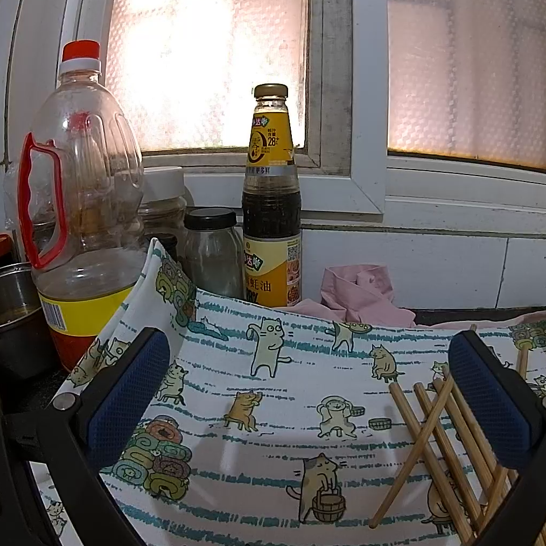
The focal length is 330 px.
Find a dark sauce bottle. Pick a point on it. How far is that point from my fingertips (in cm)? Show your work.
Where the fingertips would meet: pixel (305, 321), depth ≈ 13.1 cm
Dark sauce bottle: pixel (270, 190), depth ≈ 30.3 cm
Forward = object depth − fingertip depth = 30.3 − 13.1 = 17.2 cm
Right of the fingertips ≈ -3.2 cm
Down from the fingertips ≈ -7.7 cm
Total distance = √(forward² + right² + down²) = √(17.2² + (-3.2)² + (-7.7)²) = 19.1 cm
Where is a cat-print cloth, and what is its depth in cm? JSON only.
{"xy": [270, 442], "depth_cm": 18.8}
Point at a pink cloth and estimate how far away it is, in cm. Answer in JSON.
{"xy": [354, 292], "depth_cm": 32.3}
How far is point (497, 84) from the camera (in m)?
0.38
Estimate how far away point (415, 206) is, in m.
0.36
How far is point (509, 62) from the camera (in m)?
0.37
